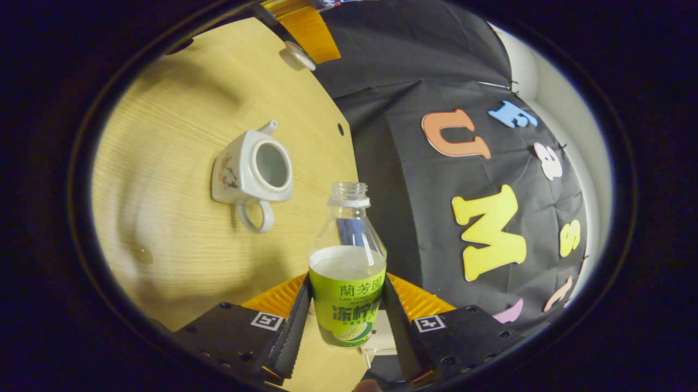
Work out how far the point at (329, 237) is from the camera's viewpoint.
12.1 cm
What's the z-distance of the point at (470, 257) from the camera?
49.9 cm
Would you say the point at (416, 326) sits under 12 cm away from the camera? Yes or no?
Yes
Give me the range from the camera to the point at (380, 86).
91.9 cm
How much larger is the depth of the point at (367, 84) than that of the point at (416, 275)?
35.3 cm
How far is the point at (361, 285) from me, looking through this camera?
10.6 cm
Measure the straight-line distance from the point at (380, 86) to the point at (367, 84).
9.3 cm
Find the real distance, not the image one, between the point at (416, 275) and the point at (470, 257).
21.7 cm
